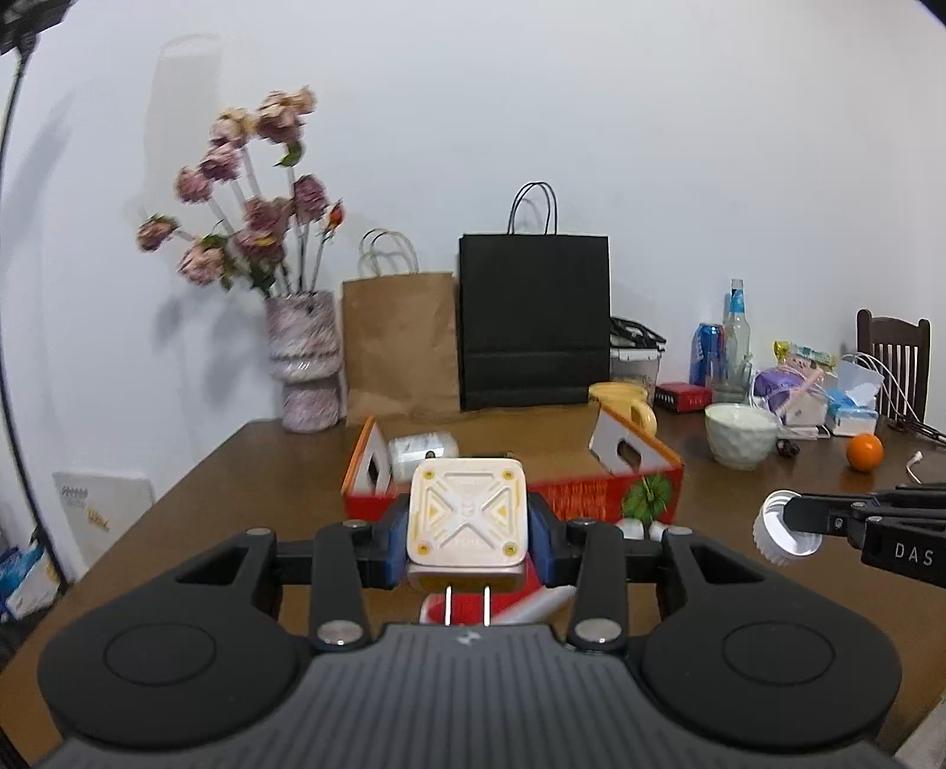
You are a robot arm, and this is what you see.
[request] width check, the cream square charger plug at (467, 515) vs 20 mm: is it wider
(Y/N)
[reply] Y
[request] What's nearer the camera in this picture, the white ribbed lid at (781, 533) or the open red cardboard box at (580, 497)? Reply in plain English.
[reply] I'd say the white ribbed lid.
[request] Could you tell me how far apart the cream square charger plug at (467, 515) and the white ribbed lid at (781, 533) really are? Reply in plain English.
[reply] Best guess: 168 mm.
